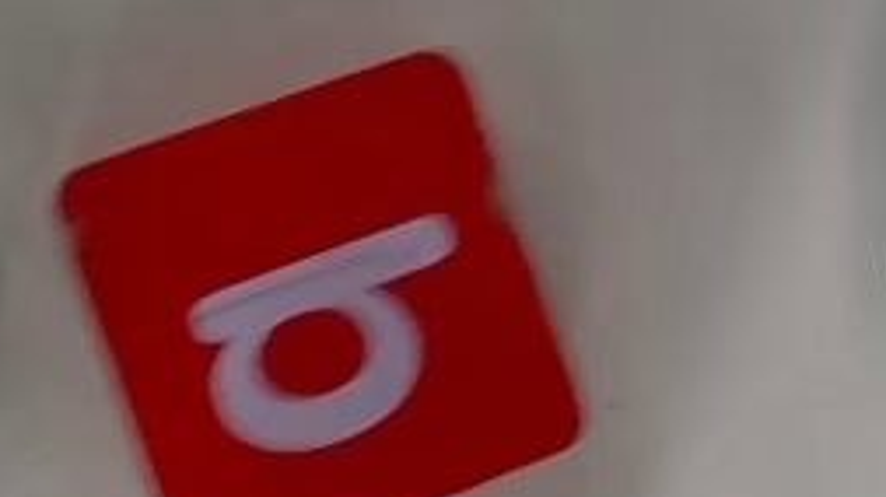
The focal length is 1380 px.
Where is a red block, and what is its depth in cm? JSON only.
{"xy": [313, 295], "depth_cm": 9.9}
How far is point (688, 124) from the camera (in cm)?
11.9
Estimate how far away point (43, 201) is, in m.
0.109
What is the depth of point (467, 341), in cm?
10.1
